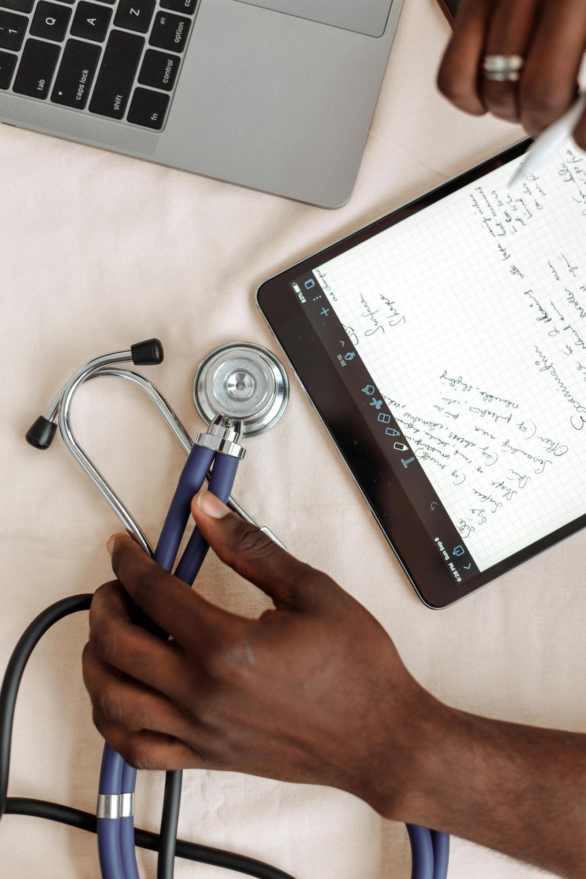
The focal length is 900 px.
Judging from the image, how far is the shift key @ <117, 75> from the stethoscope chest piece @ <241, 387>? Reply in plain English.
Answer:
They're about 5.9 inches apart.
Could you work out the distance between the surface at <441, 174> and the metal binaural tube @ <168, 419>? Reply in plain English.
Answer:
Best guess: 6.7 inches.
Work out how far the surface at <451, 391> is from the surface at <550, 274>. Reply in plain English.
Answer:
Looks like 2.7 inches.
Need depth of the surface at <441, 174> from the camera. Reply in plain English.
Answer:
That's 16.3 inches.
